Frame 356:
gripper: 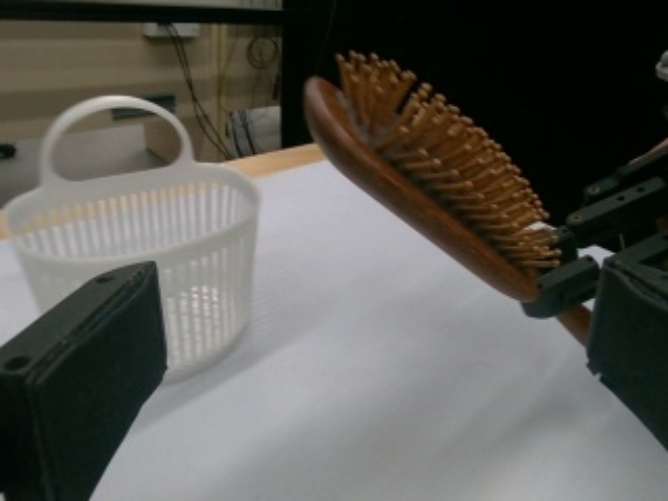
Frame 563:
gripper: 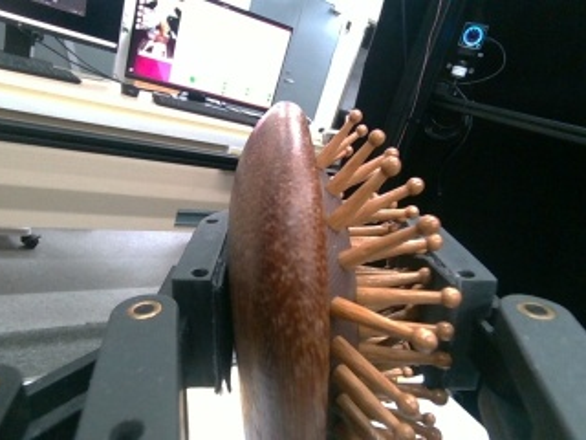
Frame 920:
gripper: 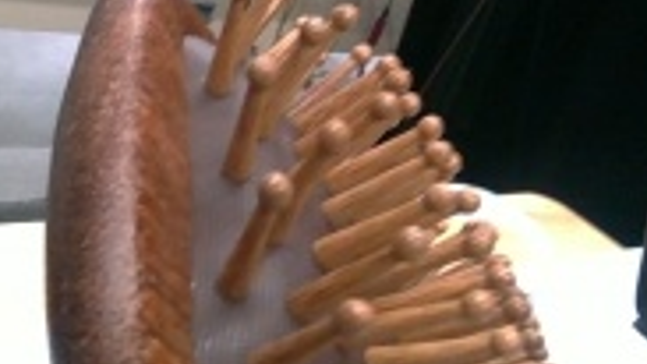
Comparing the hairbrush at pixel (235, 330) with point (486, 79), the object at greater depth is point (486, 79).
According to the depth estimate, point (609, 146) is 148 cm from the camera.
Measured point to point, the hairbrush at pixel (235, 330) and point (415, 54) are 142 cm apart.
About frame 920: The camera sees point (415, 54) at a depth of 146 cm.
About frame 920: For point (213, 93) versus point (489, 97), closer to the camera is point (213, 93).
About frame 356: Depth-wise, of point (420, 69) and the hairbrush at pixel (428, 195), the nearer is the hairbrush at pixel (428, 195).
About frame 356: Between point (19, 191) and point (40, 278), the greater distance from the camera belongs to point (19, 191).
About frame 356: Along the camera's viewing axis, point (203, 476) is 22 cm out.
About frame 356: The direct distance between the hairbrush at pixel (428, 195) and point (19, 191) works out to 185 cm.
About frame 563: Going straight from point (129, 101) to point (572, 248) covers 136 cm.
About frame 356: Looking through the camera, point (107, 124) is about 139 cm away.
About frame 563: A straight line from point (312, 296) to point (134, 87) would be 154 cm long.
